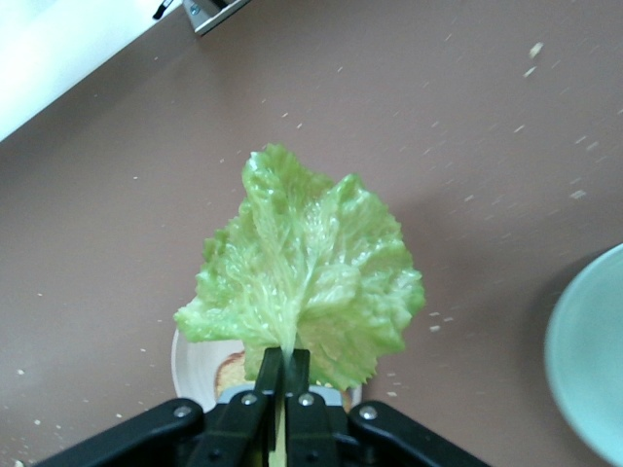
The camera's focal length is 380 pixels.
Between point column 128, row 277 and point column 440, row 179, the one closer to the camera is point column 440, row 179.
